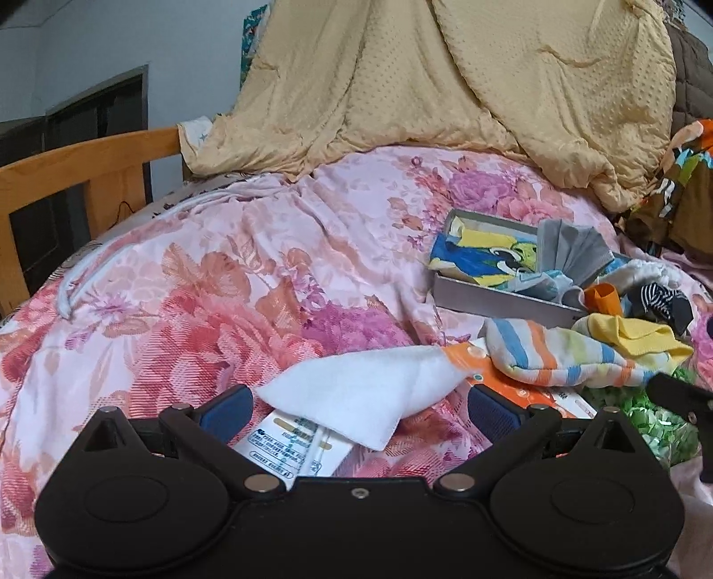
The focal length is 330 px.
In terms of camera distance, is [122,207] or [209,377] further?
[122,207]

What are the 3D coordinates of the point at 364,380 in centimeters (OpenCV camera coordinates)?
(0.2, 4.2, 18.7)

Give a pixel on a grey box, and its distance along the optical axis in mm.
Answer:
(498,293), 319 mm

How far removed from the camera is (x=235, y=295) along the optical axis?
0.247m

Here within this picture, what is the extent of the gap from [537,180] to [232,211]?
22.29 inches

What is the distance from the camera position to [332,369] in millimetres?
200

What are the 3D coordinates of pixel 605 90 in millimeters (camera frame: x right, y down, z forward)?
(630, -557, 539)

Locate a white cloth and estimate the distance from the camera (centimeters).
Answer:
(357,392), 18.1 centimeters

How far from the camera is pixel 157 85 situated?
962 mm

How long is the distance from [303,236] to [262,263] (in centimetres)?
9.6

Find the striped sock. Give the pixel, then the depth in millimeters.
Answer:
(565, 352), 187 millimeters

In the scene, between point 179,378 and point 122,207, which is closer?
point 179,378

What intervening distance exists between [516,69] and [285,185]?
0.727 meters

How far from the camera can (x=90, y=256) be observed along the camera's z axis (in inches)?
7.53

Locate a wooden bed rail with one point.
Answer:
(66, 173)

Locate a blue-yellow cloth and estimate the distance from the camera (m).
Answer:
(481, 254), 0.467 m

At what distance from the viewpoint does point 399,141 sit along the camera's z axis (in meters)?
0.616

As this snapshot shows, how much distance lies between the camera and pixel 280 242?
0.339 m

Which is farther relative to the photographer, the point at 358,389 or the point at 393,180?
the point at 393,180

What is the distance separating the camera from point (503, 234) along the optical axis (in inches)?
20.37

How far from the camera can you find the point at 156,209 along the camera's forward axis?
1.353 ft

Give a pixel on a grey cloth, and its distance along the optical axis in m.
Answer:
[570,249], 0.349 m
